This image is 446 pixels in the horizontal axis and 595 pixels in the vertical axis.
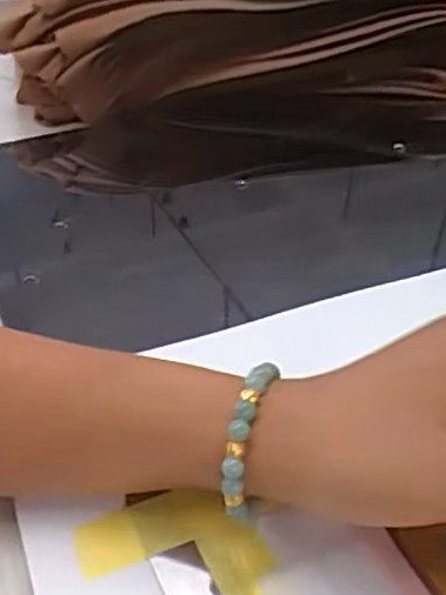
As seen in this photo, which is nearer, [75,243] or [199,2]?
[199,2]

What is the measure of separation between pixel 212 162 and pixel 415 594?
41.7 centimetres

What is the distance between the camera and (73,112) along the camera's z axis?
1.881ft

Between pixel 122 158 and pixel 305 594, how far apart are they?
0.403 metres

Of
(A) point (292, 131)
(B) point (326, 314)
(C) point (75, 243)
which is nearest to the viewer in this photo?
(B) point (326, 314)

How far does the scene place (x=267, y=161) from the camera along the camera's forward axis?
0.629m

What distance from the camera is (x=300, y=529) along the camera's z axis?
0.289m

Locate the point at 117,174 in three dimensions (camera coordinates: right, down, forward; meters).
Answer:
(-0.084, -0.097, 0.602)

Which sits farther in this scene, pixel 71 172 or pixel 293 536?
pixel 71 172

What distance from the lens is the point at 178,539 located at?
28.2 centimetres

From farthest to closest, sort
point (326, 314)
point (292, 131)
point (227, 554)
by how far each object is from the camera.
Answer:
point (292, 131) > point (326, 314) > point (227, 554)

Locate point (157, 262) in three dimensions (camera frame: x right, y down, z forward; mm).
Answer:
(-60, -31, 694)

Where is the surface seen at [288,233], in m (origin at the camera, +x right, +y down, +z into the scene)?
(0.059, -0.057, 0.688)

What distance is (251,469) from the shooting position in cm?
25.1

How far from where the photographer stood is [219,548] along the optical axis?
278 mm

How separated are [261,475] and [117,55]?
15.26 inches

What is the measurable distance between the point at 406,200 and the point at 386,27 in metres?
0.150

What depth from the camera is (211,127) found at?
23.53 inches

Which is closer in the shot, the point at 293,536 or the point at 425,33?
the point at 293,536

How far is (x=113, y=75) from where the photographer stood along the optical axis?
55.7cm

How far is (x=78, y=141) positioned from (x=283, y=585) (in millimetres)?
396

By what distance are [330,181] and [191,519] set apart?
422 mm

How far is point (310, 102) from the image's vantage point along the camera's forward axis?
595 mm
